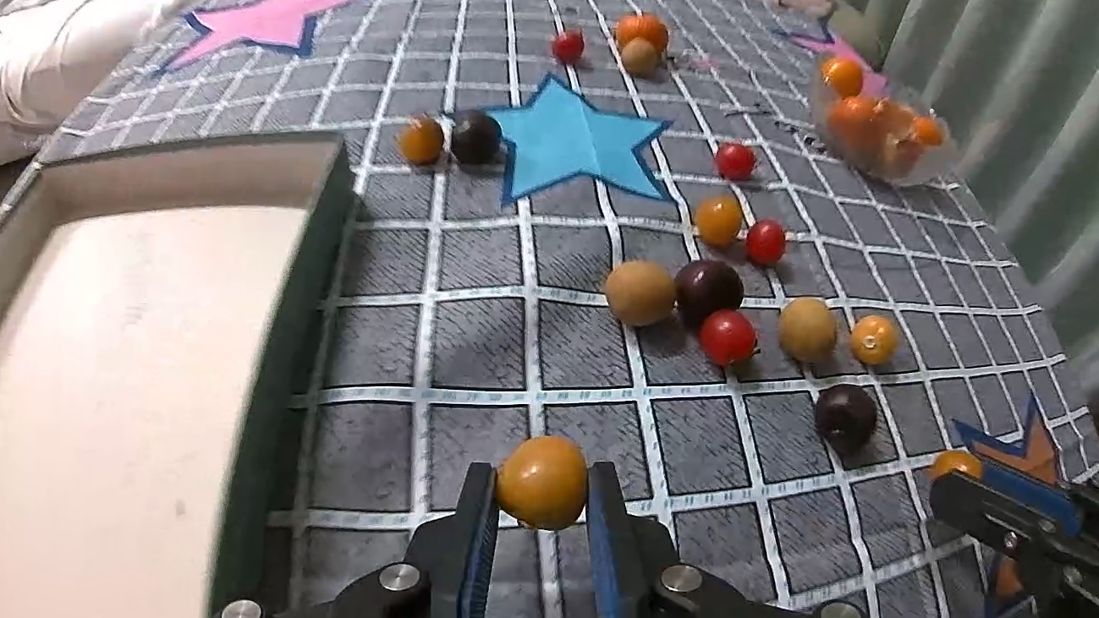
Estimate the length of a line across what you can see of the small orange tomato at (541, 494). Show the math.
True span ~ 2.2 cm
Edges: (541, 435), (541, 530)
Apparent span = 530 - 435 = 95 px
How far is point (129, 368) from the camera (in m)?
0.160
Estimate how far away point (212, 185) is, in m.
0.208
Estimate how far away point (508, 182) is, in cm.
24.3
